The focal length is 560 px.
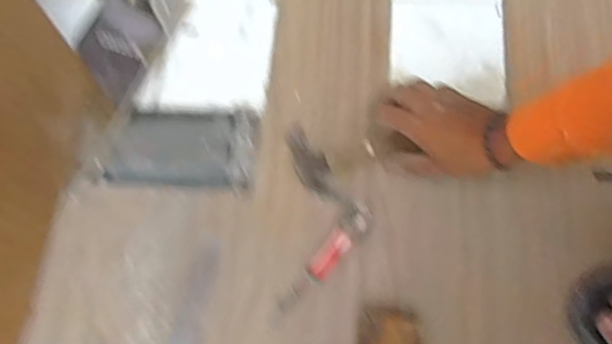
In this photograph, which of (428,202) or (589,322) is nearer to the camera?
(589,322)

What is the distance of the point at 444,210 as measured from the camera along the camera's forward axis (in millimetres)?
659

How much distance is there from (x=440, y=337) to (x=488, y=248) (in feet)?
0.39

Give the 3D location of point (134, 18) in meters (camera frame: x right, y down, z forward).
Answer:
(-0.237, -0.213, 0.779)

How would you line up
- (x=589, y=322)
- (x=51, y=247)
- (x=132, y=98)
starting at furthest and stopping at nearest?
(x=132, y=98)
(x=51, y=247)
(x=589, y=322)

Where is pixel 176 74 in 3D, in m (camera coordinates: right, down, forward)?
(-0.172, -0.128, 0.742)

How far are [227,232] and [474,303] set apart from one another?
29.3 centimetres

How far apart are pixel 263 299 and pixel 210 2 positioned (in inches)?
16.46

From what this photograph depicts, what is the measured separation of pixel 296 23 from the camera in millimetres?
763

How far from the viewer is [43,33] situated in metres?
0.60

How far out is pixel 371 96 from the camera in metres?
0.70

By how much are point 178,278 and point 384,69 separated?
0.36m

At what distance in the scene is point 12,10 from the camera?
553 millimetres

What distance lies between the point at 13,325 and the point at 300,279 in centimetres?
30.9

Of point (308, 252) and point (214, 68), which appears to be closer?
point (308, 252)

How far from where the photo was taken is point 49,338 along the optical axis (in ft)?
2.04

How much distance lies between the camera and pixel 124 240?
659mm

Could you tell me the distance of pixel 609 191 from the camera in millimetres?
659

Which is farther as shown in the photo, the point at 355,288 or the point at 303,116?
the point at 303,116

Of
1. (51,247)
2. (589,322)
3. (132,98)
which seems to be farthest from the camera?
(132,98)

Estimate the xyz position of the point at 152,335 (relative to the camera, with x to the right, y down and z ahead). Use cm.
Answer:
(-16.8, 17.9, 62.1)

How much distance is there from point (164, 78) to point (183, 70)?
0.086 feet

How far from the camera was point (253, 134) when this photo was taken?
2.335ft
